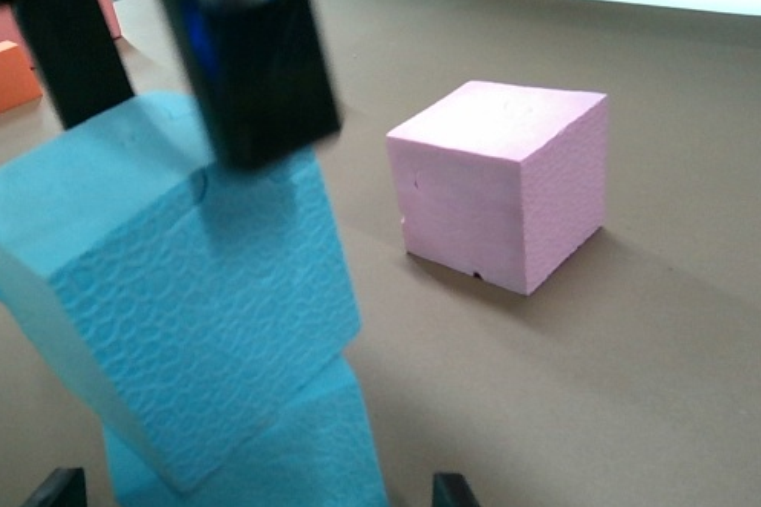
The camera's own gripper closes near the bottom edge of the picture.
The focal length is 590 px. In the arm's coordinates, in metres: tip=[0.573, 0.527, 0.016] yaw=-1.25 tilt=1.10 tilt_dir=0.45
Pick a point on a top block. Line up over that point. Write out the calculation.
Top block: at (158, 267)
Going straight down, the gripper lands at: (264, 484)
Error right in the image ≈ 0.003 m
Error up in the image ≈ -0.010 m, ignoring height (the point only appears above the landing spot because of the viewpoint)
Image right, in the arm's axes = (cos(yaw), sin(yaw)) = (cos(-1.25), sin(-1.25)) = (0.315, -0.949)
Image up, in the arm's axes = (-sin(yaw), cos(yaw)) = (0.949, 0.315)
Move = error right * image right + error up * image up = 0.003 * (0.315, -0.949) + (-0.010) * (0.949, 0.315) = (-0.009, -0.006) m
Goal = tip + move = (0.573, 0.527) + (-0.009, -0.006) = (0.564, 0.521) m
Length of the move = sqrt((-0.009)^2 + (-0.006)^2) = 0.011 m
Already lined up (within 0.02 m)? 0.011 < 0.02, so yes
